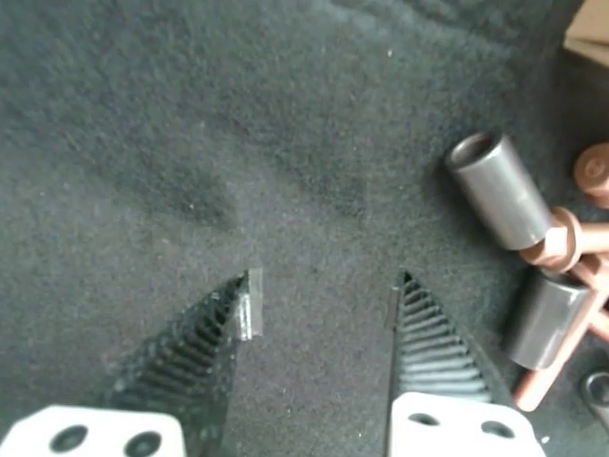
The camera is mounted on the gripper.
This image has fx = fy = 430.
Input: What is the true 3D distance from the point at column 179, row 69 to the point at column 59, row 102?
Output: Straight line: 3.6 centimetres.
Input: Seen from the camera, which is farther off, the point at column 68, row 283 or the point at column 59, row 102?
Output: The more distant is the point at column 68, row 283.
Input: Could you check which is nearer to the camera, the point at column 425, row 402 or the point at column 133, row 241?
Output: It looks like the point at column 425, row 402 is nearer.
Input: How far is the point at column 133, row 241 to the point at column 425, row 402?
Output: Around 10.3 centimetres.
Input: What is the depth value of the point at column 179, row 69?
Output: It's 12.0 centimetres away.
Input: What's the range from the camera to the point at column 266, row 42?
Output: The depth is 11.8 centimetres.
Input: How much distance separates the camera from the point at column 47, row 119?
Output: Estimated at 12.5 centimetres.
